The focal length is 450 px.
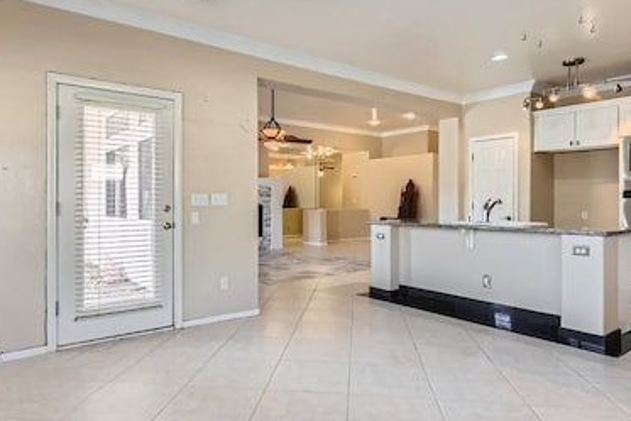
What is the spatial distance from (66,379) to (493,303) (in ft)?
11.8

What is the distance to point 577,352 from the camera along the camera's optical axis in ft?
11.6

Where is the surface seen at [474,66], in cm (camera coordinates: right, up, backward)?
(188, 171, -532)

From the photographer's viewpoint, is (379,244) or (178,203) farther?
(379,244)

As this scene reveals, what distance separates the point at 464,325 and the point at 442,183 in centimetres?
317

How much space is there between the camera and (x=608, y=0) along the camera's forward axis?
358 cm

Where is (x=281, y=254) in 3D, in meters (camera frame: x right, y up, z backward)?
(-0.75, -0.94, -9.77)

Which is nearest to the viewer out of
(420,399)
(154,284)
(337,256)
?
(420,399)

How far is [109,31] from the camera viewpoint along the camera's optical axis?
363 cm

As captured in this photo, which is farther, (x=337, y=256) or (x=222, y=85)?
(x=337, y=256)

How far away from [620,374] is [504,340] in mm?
870

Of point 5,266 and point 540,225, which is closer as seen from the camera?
point 5,266

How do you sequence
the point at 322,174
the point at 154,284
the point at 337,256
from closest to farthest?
the point at 154,284
the point at 337,256
the point at 322,174

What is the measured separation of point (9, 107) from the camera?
321 centimetres

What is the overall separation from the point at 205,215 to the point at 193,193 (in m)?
0.24

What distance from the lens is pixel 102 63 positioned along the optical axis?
3604mm

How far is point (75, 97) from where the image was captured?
349 cm

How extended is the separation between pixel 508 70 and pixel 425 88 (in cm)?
111

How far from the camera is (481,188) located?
6546mm

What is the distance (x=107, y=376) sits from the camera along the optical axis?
2.97 metres

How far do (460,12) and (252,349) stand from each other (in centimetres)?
329

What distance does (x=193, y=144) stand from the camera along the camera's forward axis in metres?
4.11

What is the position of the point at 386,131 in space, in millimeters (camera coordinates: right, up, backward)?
(1716, 1949, -10918)
